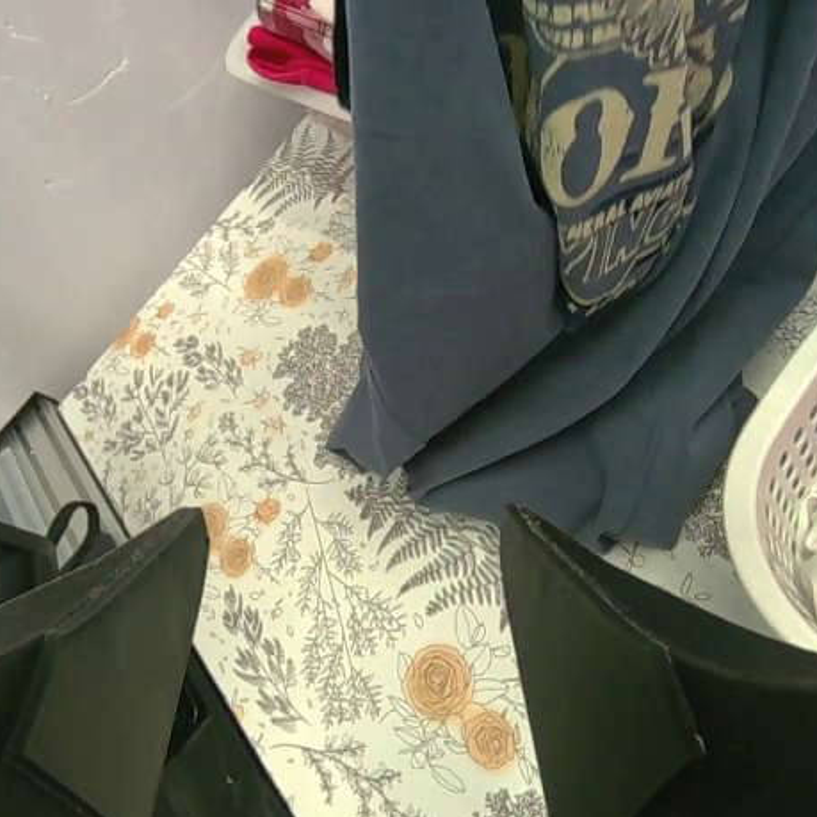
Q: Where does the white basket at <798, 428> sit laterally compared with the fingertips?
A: 7 inches right.
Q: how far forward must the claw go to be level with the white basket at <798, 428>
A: Approx. 4 inches.
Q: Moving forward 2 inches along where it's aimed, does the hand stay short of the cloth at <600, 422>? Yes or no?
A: yes
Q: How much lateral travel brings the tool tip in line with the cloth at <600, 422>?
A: About 5 inches right.
